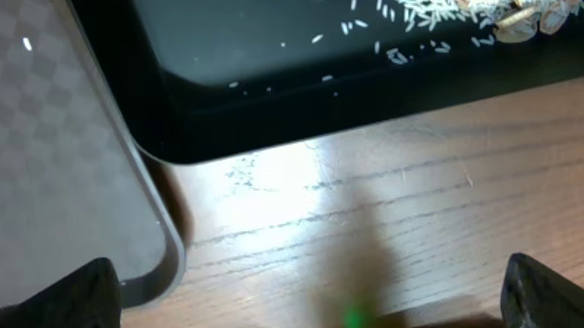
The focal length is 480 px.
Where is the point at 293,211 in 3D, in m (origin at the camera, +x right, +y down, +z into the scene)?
(0.001, 0.029, 0.297)

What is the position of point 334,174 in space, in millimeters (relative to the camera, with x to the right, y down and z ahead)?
(25, 6, 284)

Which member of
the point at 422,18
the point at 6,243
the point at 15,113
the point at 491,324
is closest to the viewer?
the point at 422,18

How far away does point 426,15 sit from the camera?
0.757ft

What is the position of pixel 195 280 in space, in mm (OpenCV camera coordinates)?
(-64, 77, 327)

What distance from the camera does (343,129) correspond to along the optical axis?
0.724ft

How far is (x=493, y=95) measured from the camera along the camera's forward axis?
214 millimetres

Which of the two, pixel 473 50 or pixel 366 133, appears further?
pixel 366 133

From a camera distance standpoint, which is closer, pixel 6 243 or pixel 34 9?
pixel 34 9

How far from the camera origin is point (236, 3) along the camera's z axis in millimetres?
230

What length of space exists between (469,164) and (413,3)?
0.343ft

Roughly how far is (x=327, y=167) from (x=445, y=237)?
3.70 inches

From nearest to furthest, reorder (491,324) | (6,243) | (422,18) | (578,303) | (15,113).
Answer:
1. (578,303)
2. (422,18)
3. (15,113)
4. (6,243)
5. (491,324)

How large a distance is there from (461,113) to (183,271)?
0.630ft

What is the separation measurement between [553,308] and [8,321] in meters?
0.09

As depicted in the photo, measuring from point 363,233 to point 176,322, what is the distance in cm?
15.0

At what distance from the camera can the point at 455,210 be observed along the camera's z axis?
296 mm

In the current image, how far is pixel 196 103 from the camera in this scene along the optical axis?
0.26m

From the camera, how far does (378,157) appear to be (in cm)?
27.7

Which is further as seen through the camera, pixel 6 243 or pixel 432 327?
pixel 432 327

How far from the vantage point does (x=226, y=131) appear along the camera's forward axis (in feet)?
0.81

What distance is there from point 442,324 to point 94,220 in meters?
0.25

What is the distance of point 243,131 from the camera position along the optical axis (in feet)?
0.79
